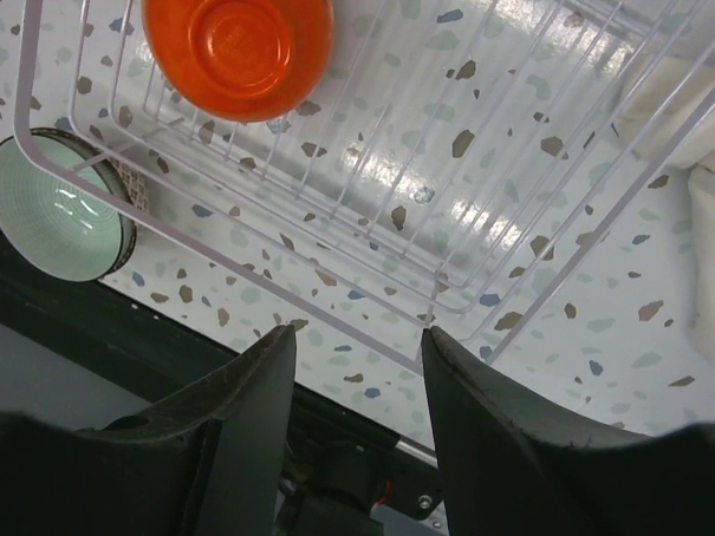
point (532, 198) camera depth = 13.1 inches
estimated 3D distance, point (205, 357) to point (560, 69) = 15.4 inches
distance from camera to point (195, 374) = 18.6 inches
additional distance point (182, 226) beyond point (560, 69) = 4.4 inches
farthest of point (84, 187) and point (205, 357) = point (205, 357)
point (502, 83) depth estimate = 12.0 inches
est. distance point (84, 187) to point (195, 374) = 9.9 inches
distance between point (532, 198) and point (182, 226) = 11.3 inches
